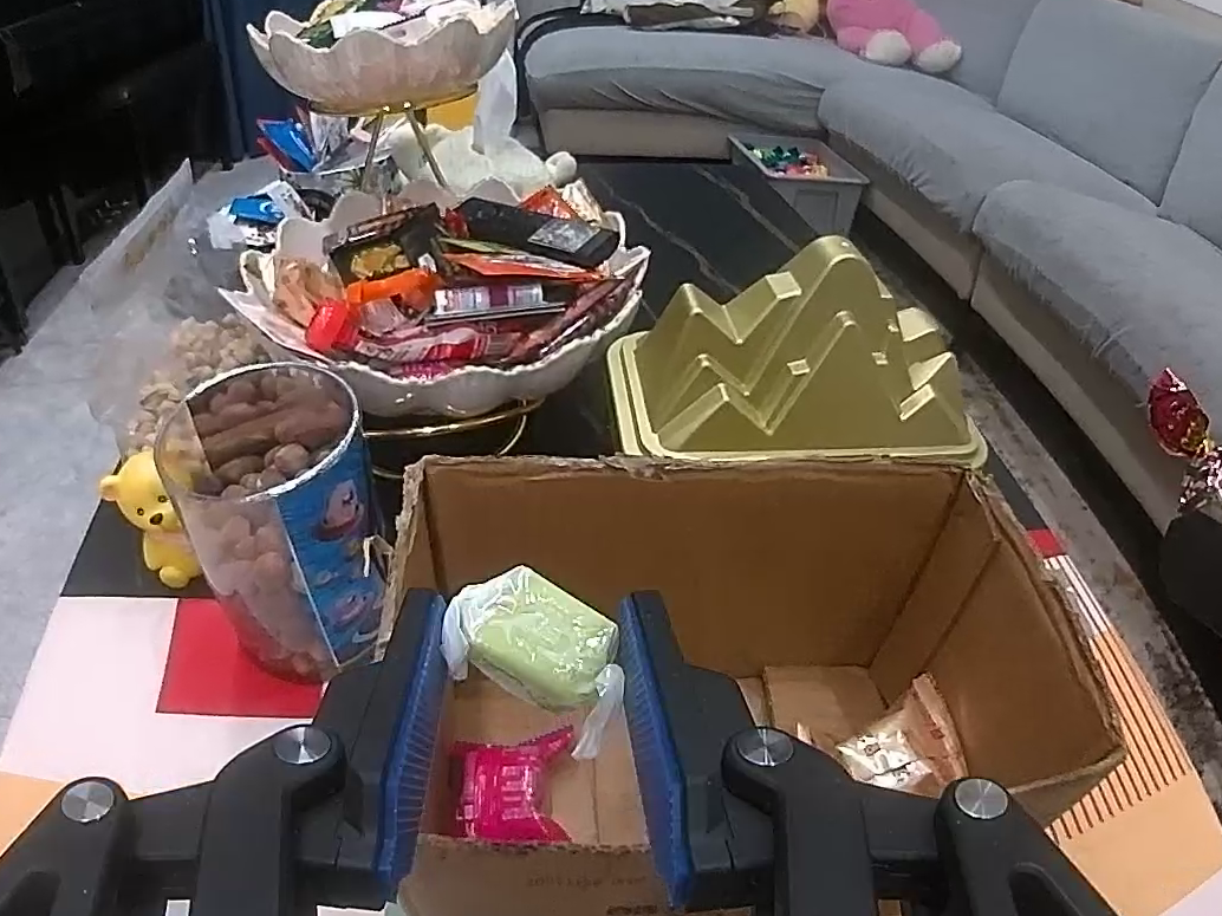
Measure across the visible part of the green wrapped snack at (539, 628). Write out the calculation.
Real size ~ 2.1 cm
Endpoints: (517, 696), (554, 584)
Size in the image = sqrt((554 - 517)**2 + (696 - 584)**2) = 118 px
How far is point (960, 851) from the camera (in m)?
0.06
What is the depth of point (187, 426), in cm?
32.5
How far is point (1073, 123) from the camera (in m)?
1.32
